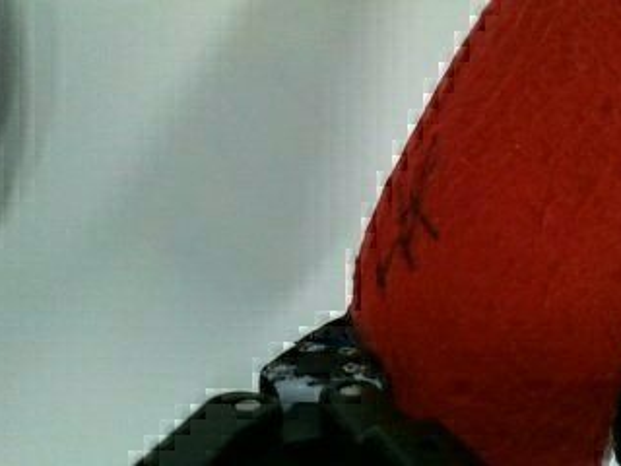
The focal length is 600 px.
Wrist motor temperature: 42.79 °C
Q: Judging from the image, how far is the spot at (579,315) from the point at (555,224)?
A: approx. 0.018 meters
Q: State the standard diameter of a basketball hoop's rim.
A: 18 inches (about 46 cm)
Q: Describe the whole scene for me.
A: A large red, felt-like piece with a few dark marks on it fills the right side of the view. A black mechanical part with small metallic details sits at the bottom, and the rest is a plain, pale, blurry surface.
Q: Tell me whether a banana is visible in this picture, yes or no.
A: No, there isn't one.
Q: Work out how far the point at (555,224) is from the camera's viewpoint.
A: approx. 0.114 meters
Q: Camera-to-spot at (587,402) range?
A: approx. 0.120 meters
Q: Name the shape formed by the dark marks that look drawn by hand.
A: Thin, branching lines
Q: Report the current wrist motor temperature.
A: The wrist motor temperature is 42.79 °C.
